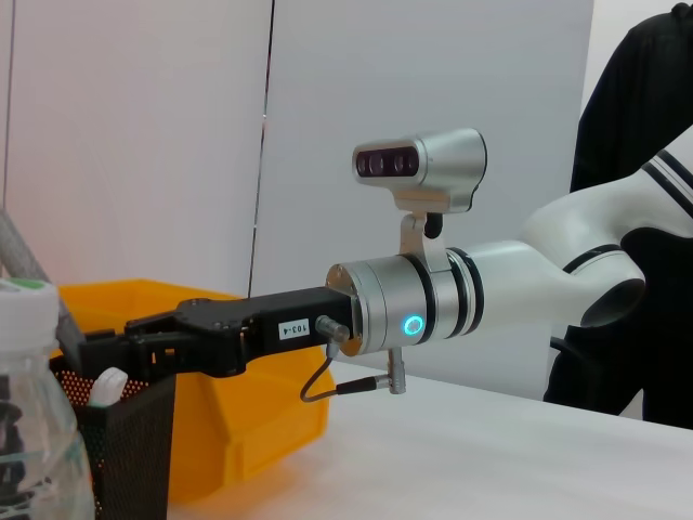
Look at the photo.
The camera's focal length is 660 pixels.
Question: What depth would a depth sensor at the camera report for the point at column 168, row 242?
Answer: Estimated at 74 centimetres.

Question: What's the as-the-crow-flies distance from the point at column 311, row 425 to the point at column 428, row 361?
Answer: About 38 centimetres, straight-line.

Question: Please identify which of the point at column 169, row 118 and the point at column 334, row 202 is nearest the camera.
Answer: The point at column 169, row 118, it seems.

